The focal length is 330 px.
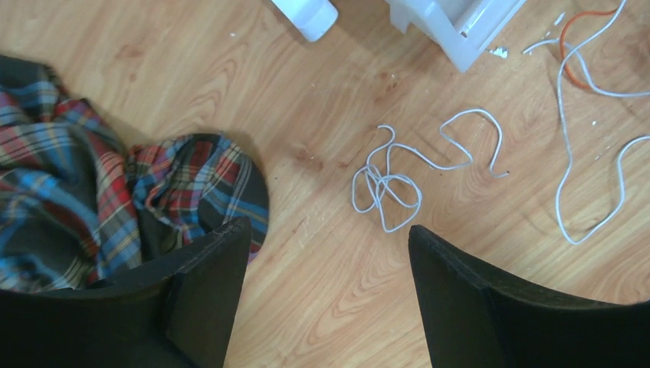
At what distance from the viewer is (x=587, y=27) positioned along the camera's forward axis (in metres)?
0.227

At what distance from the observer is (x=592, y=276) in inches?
10.51

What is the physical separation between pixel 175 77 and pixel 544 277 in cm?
35.7

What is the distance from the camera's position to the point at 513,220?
0.267 meters

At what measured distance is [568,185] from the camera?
0.253 meters

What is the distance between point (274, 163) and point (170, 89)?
11.2cm

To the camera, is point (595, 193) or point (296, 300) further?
point (296, 300)

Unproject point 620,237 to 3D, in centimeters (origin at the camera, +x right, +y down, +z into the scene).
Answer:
(22.7, 3.9, 25.6)

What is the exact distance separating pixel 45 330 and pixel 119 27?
317 mm

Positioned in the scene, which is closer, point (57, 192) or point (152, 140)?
point (57, 192)

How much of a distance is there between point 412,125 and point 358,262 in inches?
5.07

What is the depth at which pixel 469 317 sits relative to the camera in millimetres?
84

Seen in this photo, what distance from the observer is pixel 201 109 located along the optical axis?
11.36 inches

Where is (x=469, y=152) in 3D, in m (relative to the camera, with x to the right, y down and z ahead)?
(0.109, -0.028, 0.260)

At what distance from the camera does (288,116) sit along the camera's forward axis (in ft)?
0.909

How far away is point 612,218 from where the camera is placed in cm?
25.4

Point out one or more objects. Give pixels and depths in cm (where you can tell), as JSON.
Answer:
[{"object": "plaid cloth", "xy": [77, 192], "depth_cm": 25.7}, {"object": "small white cable", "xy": [387, 188]}, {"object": "table", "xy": [306, 100], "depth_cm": 27.1}]

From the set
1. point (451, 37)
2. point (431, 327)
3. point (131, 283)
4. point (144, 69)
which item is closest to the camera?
point (131, 283)
